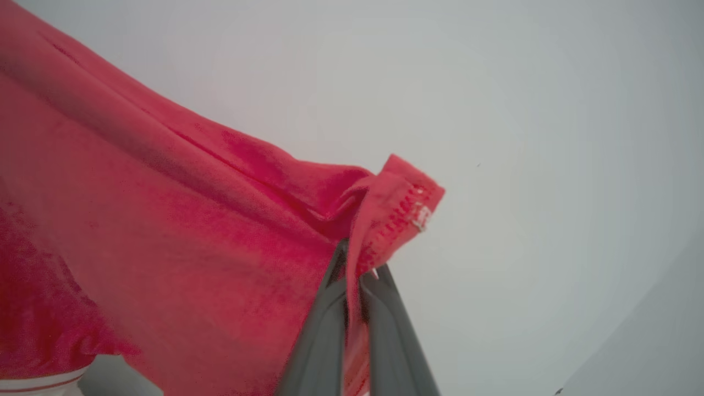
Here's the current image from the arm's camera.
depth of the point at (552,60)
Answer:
Relative to the camera, the point at (552,60) sits at a depth of 331 mm.
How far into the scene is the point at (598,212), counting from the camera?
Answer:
The range from the camera to the point at (598,212) is 359 mm.
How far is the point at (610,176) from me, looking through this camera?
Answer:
From the viewpoint of this photo, the point at (610,176) is 362 mm away.
